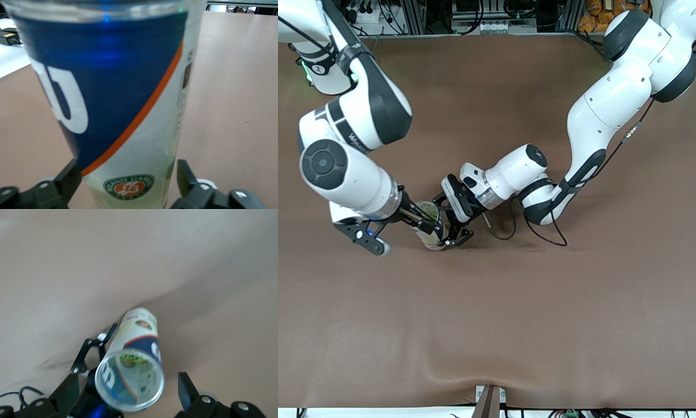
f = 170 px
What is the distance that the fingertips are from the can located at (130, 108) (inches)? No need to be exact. about 4 in
